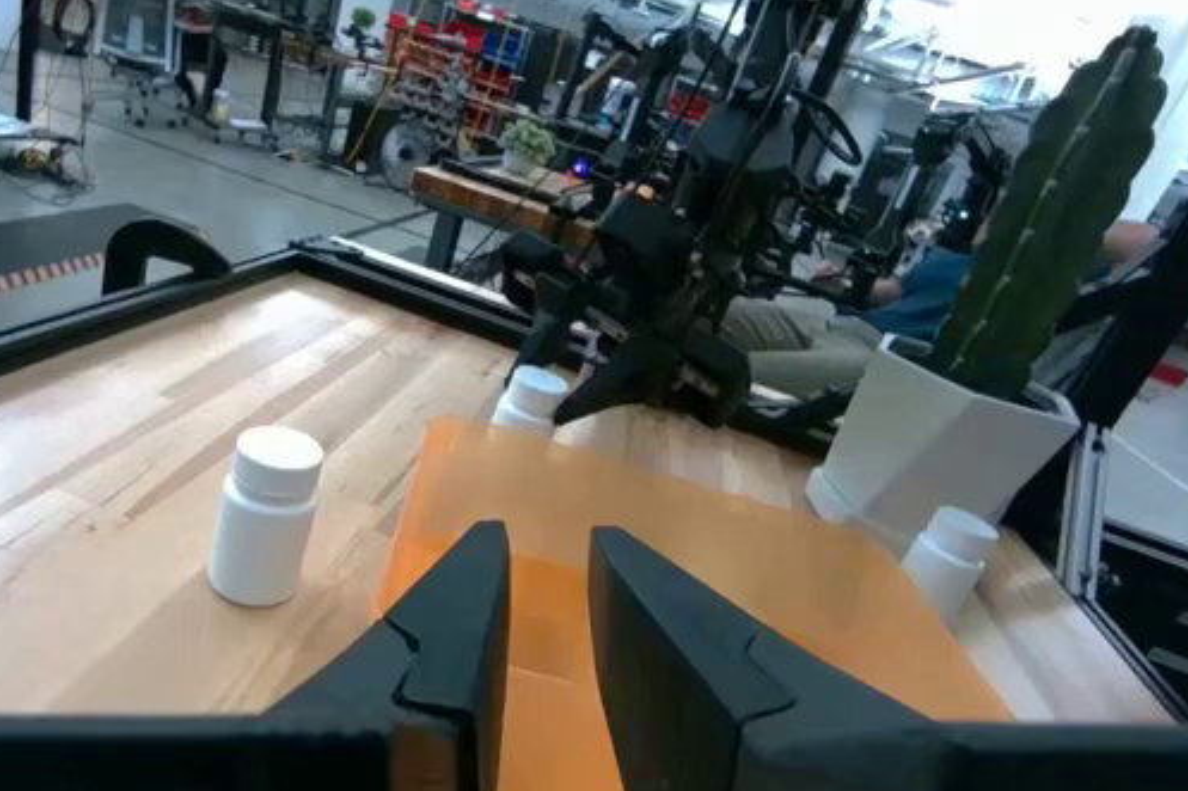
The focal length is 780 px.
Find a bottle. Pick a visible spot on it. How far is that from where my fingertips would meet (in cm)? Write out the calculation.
Where the fingertips would meet: at (558, 568), depth ≈ 11.0 cm
Bottle: at (276, 462), depth ≈ 30.9 cm
Forward = object depth − fingertip depth = 30.9 − 11.0 = 19.9 cm
Right of the fingertips ≈ -9.4 cm
Down from the fingertips ≈ -0.7 cm
Total distance = √(forward² + right² + down²) = √(19.9² + (-9.4)² + (-0.7)²) = 22.0 cm
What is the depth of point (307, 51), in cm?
434.9
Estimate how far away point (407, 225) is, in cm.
394.3
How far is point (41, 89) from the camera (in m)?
4.395
